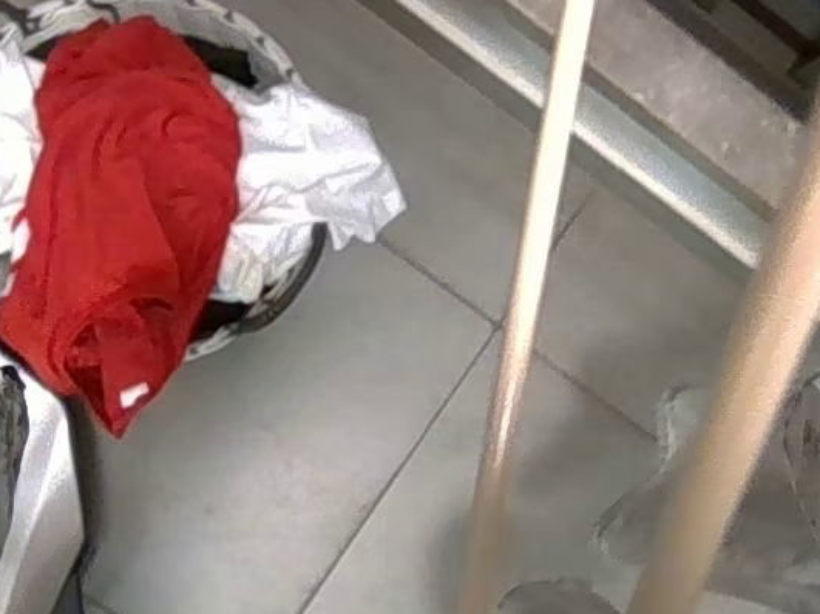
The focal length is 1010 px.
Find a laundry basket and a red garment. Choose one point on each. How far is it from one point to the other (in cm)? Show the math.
Laundry basket: pixel (240, 51), depth ~ 104.4 cm
Red garment: pixel (130, 202), depth ~ 95.8 cm
Offset across the image ~ 20.1 cm
Depth offset = 104.4 - 95.8 = 8.6 cm
Total distance = sqrt(offset across the image**2 + depth offset**2) = sqrt(20.1**2 + 8.6**2) = 21.9 cm
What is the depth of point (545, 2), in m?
1.105
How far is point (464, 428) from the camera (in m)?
1.409
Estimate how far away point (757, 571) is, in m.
0.680
